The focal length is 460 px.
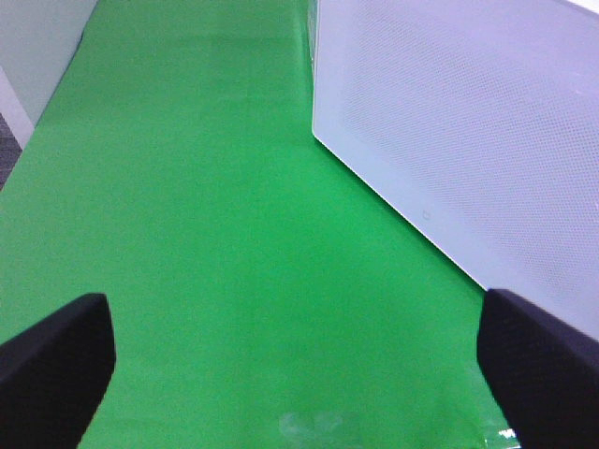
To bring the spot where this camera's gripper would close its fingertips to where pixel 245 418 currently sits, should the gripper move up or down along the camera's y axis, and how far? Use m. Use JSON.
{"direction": "down", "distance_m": 0.124}

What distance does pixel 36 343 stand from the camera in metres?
0.090

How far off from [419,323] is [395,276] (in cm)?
4.8

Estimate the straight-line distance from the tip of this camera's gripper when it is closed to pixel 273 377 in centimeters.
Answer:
25.8

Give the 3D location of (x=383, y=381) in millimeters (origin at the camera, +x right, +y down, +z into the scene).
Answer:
(65, 135, 354)

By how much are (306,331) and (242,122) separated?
0.291 m

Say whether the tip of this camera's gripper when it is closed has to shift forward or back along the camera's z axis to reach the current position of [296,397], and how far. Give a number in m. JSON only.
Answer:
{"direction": "forward", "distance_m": 0.226}

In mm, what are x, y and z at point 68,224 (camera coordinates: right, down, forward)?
(-228, 20, 463)

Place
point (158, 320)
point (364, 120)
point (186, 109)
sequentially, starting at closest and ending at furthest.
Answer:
point (158, 320)
point (364, 120)
point (186, 109)

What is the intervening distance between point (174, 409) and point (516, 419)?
0.293 metres

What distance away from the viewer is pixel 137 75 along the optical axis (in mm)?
643

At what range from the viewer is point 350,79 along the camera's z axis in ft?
1.443

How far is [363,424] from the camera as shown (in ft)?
1.094

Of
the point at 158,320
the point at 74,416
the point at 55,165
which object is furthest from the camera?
the point at 55,165

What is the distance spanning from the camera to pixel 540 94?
0.284 metres

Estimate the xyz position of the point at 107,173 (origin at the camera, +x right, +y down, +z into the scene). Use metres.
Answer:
(-0.210, -0.034, 0.512)

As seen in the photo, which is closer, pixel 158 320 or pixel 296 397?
pixel 296 397

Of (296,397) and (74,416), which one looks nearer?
(74,416)

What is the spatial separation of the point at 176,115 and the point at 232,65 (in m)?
0.128

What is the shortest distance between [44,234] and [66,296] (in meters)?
0.083

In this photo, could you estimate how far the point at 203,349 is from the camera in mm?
373

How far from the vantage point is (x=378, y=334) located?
380mm

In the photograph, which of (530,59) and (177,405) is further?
(177,405)

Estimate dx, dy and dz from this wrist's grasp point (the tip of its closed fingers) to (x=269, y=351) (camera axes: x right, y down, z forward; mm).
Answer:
(-23, 86, 250)

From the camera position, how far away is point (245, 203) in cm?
48.0

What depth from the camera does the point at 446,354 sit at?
0.368 m

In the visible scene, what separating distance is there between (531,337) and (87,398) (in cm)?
9.9
